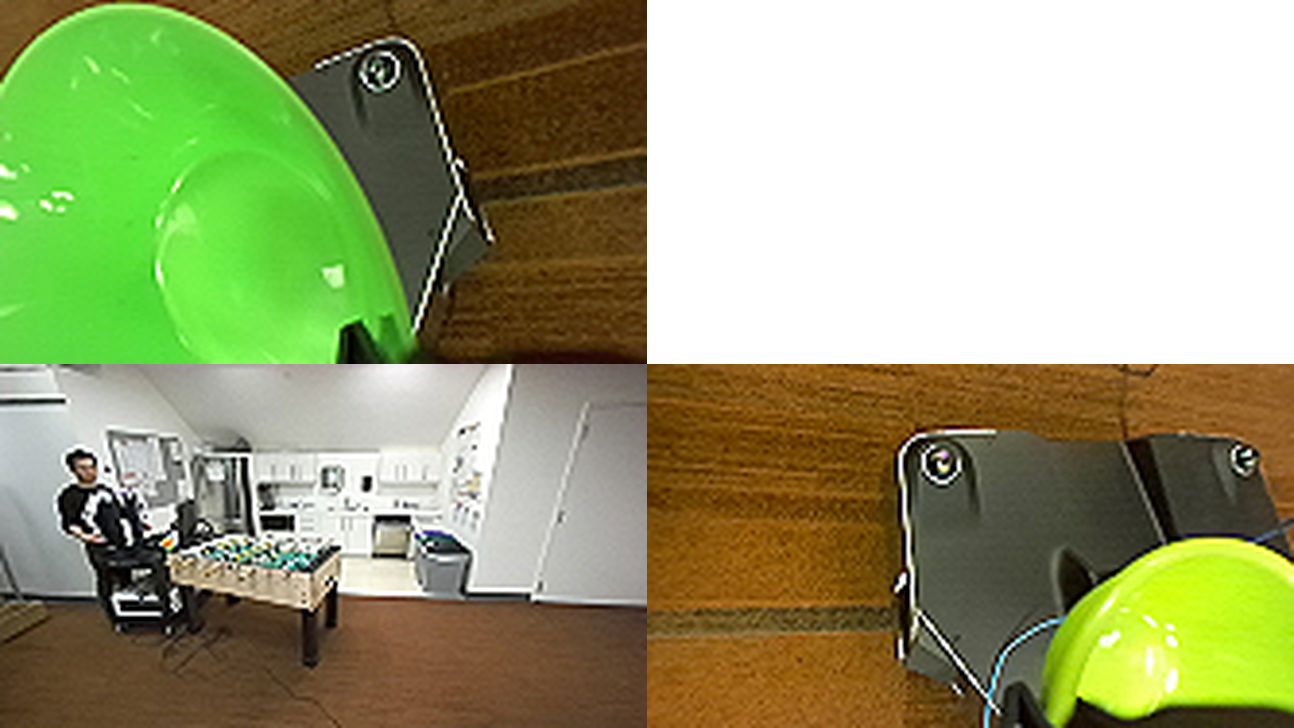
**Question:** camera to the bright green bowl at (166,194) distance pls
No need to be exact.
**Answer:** 18 centimeters

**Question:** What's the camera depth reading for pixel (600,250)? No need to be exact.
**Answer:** 63 centimeters

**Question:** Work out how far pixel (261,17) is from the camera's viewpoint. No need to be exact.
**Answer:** 92 centimeters

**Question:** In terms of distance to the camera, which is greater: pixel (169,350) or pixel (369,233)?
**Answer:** Pixel (169,350)

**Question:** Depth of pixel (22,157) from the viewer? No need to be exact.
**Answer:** 16 centimeters

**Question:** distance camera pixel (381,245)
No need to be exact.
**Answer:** 13 centimeters

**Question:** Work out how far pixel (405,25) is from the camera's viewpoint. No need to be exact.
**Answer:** 78 centimeters

